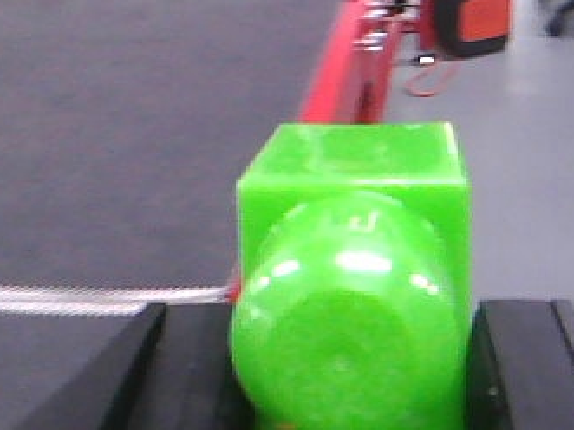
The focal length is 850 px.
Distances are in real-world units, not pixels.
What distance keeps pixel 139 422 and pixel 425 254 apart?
1.55 inches

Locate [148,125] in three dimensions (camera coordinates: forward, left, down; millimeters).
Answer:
(942, 150, -97)

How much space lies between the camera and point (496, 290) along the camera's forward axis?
5.981 feet

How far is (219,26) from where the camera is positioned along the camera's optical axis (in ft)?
3.741

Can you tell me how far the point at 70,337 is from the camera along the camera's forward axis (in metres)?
0.681

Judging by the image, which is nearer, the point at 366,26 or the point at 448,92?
the point at 366,26

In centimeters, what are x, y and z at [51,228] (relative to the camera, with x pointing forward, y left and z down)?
(80.6, 21.2, 1.0)

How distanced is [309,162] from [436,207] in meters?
0.026

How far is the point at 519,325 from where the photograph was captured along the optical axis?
109mm

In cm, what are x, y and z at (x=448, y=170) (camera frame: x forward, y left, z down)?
(12.6, -2.4, -0.6)

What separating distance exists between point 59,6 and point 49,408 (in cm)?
125.9

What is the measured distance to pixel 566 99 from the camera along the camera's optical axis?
2433 mm

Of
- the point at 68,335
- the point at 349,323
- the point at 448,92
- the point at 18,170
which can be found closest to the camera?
the point at 349,323

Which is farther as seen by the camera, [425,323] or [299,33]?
[299,33]

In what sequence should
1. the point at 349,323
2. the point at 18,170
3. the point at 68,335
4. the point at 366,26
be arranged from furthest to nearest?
the point at 366,26
the point at 18,170
the point at 68,335
the point at 349,323

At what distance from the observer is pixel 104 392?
100mm

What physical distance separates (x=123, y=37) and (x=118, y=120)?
23.2cm

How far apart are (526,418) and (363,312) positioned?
0.021 meters

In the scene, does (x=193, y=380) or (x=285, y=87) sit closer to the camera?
(x=193, y=380)

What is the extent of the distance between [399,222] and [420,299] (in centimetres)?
1.3

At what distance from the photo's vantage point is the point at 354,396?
0.335ft

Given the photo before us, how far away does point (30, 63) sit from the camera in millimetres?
1113

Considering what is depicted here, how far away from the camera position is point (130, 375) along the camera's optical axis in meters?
0.105
